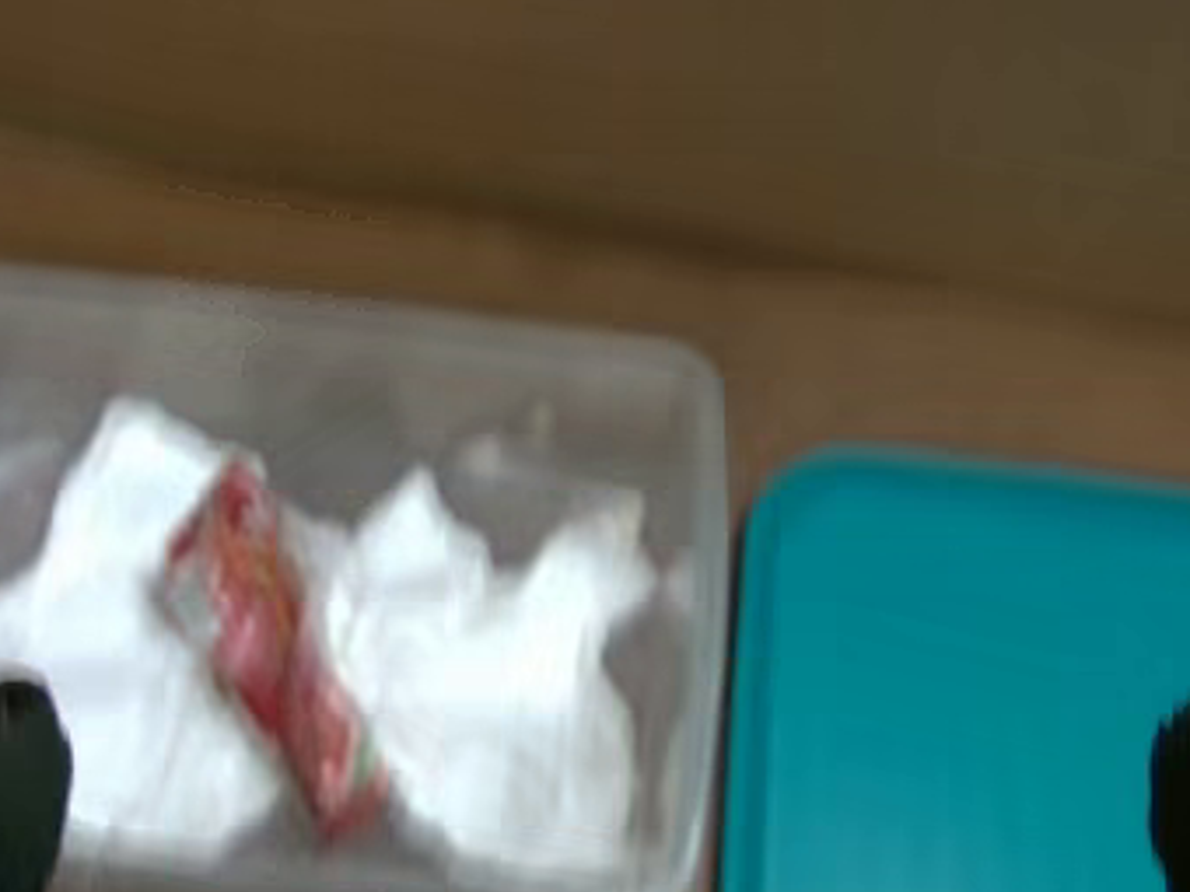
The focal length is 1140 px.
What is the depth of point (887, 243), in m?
0.543
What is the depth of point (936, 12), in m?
0.430
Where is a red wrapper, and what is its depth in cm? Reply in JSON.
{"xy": [236, 603], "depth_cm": 41.6}
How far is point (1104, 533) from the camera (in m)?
0.487
